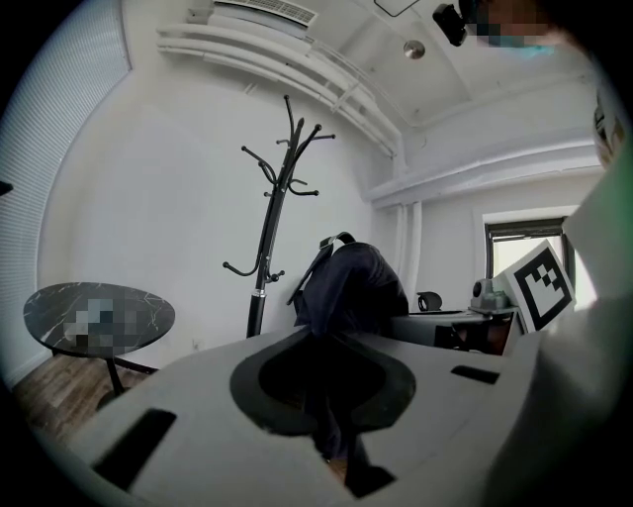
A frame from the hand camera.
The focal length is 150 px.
Query: Is pixel (304, 183) more than 42 cm from where the picture was taken? True or false?
Result: True.
Query: stand visible? True or false?
Result: True.
Query: How far would I have to move to get from pixel (332, 184) to pixel (381, 171) in a straight line?
Result: 96.2 cm or so.
